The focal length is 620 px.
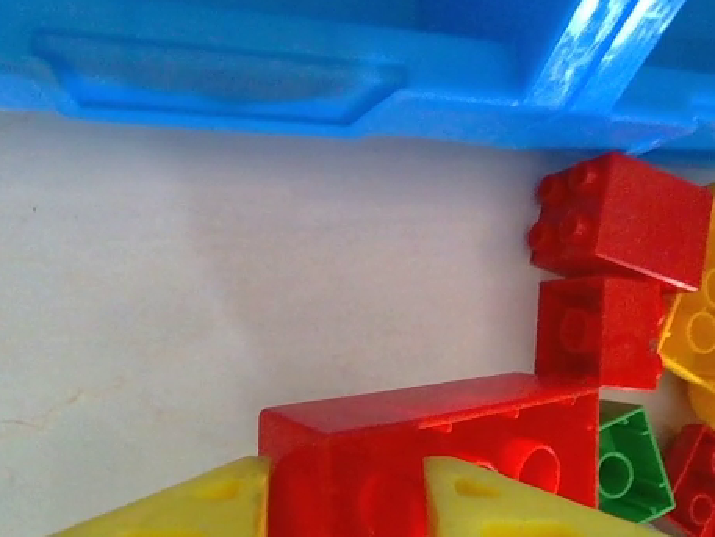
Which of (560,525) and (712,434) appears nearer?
(560,525)

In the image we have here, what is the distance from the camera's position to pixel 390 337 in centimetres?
18.5

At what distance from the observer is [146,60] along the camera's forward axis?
11.9 centimetres

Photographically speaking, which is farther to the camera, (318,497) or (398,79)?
(398,79)

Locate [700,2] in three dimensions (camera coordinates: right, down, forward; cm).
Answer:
(12.7, -9.9, 22.9)

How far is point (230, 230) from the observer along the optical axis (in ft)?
0.57

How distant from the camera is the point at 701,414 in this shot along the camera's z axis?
0.20 metres

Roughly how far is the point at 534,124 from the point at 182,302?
4.07 inches

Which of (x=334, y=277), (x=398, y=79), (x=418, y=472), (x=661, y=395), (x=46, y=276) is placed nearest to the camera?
(x=418, y=472)

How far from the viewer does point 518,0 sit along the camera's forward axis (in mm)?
139

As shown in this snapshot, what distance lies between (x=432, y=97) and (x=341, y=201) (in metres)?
0.06

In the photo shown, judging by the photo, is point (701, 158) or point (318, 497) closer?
point (318, 497)

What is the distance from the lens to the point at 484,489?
0.265ft

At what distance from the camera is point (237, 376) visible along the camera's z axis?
170 mm

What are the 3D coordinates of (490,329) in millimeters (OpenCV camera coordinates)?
(42, 19, 195)

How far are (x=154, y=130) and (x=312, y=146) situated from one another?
45mm

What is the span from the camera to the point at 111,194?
0.537 feet

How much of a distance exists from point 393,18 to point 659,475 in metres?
0.16

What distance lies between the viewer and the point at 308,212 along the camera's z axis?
0.18 metres

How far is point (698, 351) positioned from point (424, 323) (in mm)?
86

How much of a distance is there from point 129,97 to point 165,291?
0.05 meters

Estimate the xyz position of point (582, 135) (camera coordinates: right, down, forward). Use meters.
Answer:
(0.060, -0.035, 0.164)

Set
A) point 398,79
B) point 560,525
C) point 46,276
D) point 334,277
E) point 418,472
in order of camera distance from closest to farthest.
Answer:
1. point 560,525
2. point 418,472
3. point 398,79
4. point 46,276
5. point 334,277
